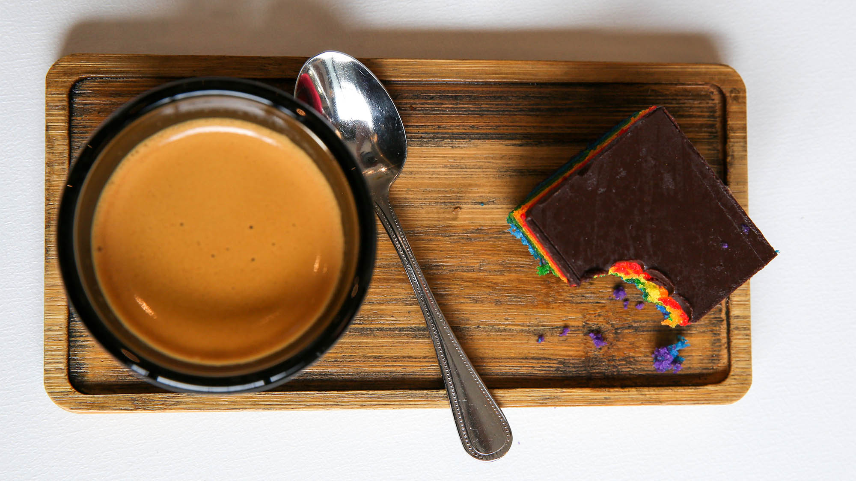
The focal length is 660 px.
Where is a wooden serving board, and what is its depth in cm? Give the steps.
Location: (450, 240)
Edges: (49, 240), (743, 204)
Size in pixels = sqrt((743 - 49)^2 + (240 - 204)^2) = 695 px
Real size: about 22.2 cm
Distance = focal length * real size / size in pixels = 660 * 22.2 / 695 = 21.1 cm
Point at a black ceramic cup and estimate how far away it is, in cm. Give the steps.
Location: (173, 114)
Edges: (188, 81), (239, 391)
Size in pixels = sqrt((239 - 188)^2 + (391 - 81)^2) = 314 px
Real size: about 8.5 cm
Distance = focal length * real size / size in pixels = 660 * 8.5 / 314 = 17.9 cm
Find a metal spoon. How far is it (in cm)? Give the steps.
Location: (380, 171)
Edges: (328, 51), (493, 458)
Size in pixels = sqrt((493 - 328)^2 + (458 - 51)^2) = 439 px
Real size: about 13.7 cm
Distance = focal length * real size / size in pixels = 660 * 13.7 / 439 = 20.6 cm
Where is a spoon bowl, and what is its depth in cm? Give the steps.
Location: (356, 113)
Edges: (316, 55), (399, 173)
Size in pixels = sqrt((399 - 316)^2 + (173 - 55)^2) = 144 px
Real size: about 4.5 cm
Distance = focal length * real size / size in pixels = 660 * 4.5 / 144 = 20.6 cm
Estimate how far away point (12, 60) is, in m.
0.218
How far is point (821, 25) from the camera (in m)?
0.236
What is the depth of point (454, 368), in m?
0.204
